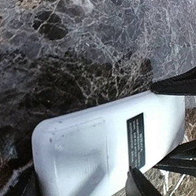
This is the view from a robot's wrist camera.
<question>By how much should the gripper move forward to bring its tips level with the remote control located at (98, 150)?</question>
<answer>~0.4 in</answer>
